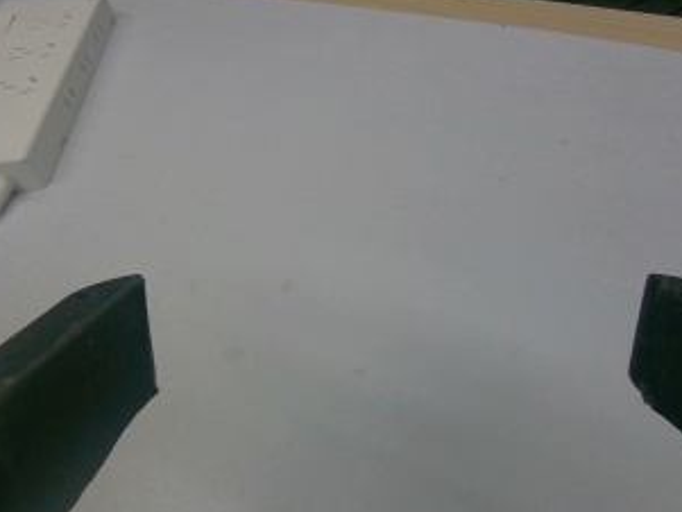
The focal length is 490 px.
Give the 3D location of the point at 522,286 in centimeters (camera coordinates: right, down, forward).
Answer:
(8.6, 1.4, 23.2)

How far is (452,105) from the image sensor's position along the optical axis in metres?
0.323

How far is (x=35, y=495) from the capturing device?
6.3 centimetres

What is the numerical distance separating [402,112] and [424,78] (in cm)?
4.2

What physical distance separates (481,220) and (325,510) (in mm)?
159

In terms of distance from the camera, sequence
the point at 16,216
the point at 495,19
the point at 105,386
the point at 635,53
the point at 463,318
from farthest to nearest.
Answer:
1. the point at 495,19
2. the point at 635,53
3. the point at 16,216
4. the point at 463,318
5. the point at 105,386

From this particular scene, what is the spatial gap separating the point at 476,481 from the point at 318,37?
343 mm

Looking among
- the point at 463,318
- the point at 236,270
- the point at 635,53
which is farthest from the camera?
the point at 635,53

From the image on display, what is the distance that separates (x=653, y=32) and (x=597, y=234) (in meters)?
0.247

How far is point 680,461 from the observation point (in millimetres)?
179

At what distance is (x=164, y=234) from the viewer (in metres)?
0.273

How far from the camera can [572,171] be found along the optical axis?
276mm

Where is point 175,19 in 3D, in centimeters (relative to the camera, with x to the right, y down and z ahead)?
(-14.9, -21.3, 44.3)

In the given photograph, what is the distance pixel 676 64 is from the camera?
329 mm

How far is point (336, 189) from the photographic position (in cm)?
28.4

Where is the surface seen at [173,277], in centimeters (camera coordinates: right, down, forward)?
(-8.6, 1.1, 25.3)

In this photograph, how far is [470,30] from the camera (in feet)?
1.245

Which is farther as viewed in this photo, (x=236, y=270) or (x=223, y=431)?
(x=236, y=270)

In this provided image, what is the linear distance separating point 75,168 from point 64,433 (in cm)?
29.5

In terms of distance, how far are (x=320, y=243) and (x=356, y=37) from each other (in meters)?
0.213

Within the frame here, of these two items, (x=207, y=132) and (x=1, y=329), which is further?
(x=207, y=132)

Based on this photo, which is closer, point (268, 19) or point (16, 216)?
point (16, 216)

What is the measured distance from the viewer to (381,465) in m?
0.187
